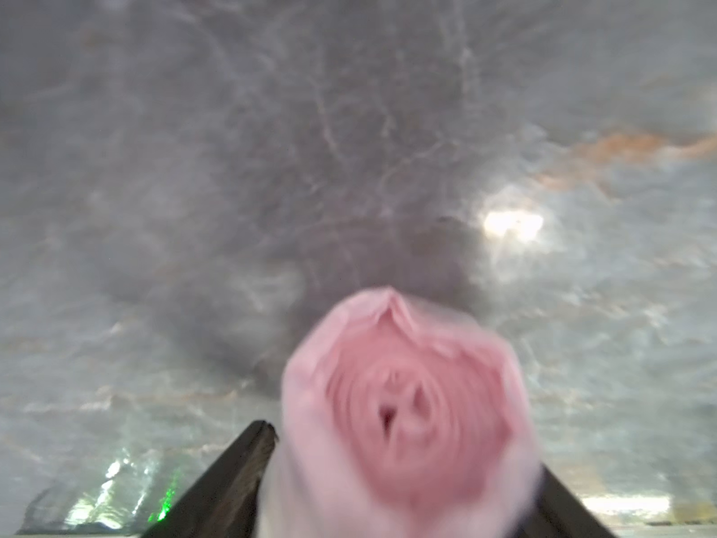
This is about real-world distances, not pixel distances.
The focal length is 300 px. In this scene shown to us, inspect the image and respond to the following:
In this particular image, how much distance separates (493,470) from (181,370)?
90 millimetres

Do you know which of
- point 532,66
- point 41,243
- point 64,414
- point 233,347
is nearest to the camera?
point 532,66

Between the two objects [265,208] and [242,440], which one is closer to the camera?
[265,208]

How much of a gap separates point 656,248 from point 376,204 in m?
0.07

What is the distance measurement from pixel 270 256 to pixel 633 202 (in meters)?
0.08

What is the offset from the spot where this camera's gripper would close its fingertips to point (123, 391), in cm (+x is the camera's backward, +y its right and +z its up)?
(-0.7, -8.1, 1.1)

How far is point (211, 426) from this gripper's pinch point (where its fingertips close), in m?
0.06

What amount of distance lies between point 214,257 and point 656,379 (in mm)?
143

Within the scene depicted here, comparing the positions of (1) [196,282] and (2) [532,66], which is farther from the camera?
(1) [196,282]

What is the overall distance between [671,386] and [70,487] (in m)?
0.26

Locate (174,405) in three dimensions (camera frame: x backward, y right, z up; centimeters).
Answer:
(-10.8, -6.4, -4.5)

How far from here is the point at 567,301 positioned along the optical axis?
0.08 meters

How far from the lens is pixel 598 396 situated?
0.11 meters

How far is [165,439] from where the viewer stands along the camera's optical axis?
0.12 m

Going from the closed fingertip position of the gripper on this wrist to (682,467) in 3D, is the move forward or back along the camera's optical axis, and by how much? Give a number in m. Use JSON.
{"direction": "forward", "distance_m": 0.051}

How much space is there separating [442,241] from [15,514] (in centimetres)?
27.5

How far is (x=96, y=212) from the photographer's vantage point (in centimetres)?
6.3

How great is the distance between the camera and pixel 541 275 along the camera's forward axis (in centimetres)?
7.2

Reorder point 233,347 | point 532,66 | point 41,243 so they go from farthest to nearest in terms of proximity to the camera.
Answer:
point 233,347 → point 41,243 → point 532,66

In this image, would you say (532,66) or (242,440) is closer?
(532,66)

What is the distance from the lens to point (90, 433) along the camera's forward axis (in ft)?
0.39

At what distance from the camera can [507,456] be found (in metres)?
0.08

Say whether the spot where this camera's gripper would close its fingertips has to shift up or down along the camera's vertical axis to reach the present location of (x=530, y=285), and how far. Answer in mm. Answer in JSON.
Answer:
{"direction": "up", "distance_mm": 46}

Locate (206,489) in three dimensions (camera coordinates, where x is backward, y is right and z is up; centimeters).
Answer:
(-6.8, -3.3, -4.5)

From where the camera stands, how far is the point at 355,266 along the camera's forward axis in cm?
7.1

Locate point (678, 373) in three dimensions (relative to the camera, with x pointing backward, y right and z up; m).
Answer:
(-0.097, 0.107, -0.033)

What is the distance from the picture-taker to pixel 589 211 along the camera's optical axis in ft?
0.20
